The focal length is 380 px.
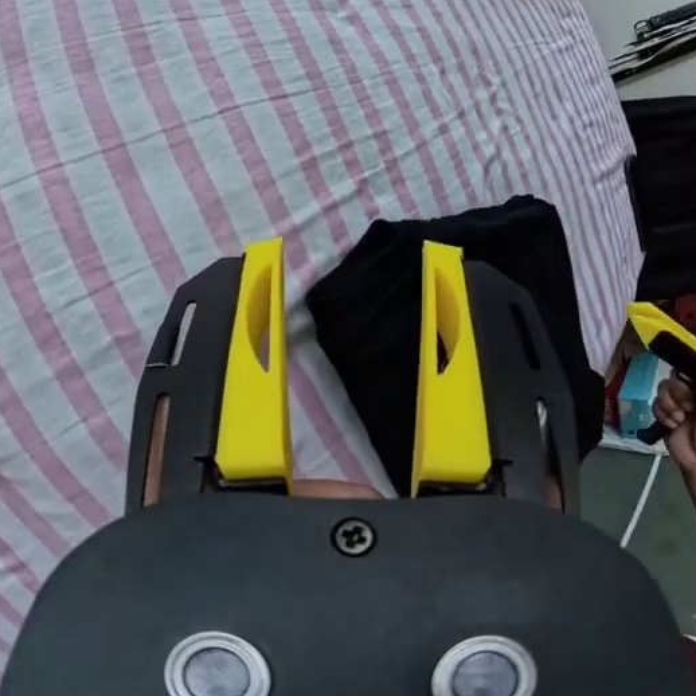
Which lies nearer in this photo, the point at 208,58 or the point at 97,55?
the point at 97,55

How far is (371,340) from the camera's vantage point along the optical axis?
0.255m

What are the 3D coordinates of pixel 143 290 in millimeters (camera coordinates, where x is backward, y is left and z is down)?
(-187, 111, -26)

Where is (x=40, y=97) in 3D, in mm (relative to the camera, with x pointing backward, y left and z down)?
(-134, 174, -125)

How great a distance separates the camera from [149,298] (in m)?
0.189

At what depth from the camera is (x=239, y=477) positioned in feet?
0.231

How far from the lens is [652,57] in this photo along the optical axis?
791mm

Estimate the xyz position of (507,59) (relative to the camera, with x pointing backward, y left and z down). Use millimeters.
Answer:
(-355, -209, -347)

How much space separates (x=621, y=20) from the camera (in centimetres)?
79.1

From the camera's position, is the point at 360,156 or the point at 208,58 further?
the point at 360,156

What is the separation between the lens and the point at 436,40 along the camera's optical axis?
28.9cm

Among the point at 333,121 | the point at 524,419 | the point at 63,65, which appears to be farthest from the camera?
the point at 333,121

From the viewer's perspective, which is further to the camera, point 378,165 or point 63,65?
point 378,165

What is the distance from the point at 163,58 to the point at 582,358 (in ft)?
1.613

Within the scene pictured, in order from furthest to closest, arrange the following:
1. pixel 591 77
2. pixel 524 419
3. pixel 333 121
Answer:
pixel 591 77 > pixel 333 121 > pixel 524 419

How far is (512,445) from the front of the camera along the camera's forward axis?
73 millimetres

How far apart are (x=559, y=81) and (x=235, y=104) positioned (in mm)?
524

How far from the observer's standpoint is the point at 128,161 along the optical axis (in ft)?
0.561

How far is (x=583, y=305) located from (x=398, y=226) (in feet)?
1.281

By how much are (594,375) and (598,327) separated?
155 millimetres

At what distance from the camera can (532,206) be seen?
34.3cm

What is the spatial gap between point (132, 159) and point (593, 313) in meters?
0.602
